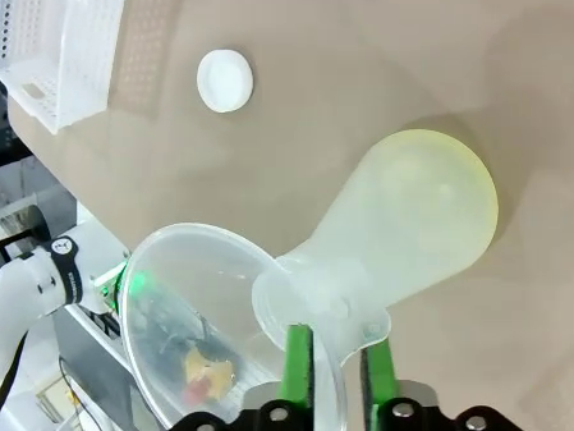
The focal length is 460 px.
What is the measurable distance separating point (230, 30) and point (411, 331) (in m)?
0.293

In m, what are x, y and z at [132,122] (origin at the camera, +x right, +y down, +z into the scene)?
(-0.171, -0.103, 0.487)

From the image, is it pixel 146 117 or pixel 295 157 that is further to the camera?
pixel 146 117

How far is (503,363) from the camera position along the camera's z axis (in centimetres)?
31.8

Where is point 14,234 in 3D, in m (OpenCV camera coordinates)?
(-1.900, 0.114, 2.845)

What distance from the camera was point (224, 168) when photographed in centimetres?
42.6

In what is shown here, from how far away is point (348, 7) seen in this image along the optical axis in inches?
11.94

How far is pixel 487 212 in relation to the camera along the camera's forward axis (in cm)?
28.8

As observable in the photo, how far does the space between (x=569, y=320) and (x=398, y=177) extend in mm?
161

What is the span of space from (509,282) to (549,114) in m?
0.121

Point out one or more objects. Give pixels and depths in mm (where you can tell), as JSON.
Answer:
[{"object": "clear funnel", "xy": [196, 305]}, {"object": "white basket", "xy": [62, 10]}, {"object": "table", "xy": [546, 49], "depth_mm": 236}, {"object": "white stopper", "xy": [224, 81], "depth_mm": 382}, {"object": "flask", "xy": [419, 216]}]

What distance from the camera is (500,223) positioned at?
0.948ft

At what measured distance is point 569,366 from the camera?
284 millimetres

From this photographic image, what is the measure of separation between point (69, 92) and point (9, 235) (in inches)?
113.77

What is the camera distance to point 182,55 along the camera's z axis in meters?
0.412

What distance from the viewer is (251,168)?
1.328ft

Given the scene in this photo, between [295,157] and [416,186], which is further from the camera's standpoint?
[295,157]

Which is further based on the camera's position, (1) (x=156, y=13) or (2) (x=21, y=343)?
(2) (x=21, y=343)
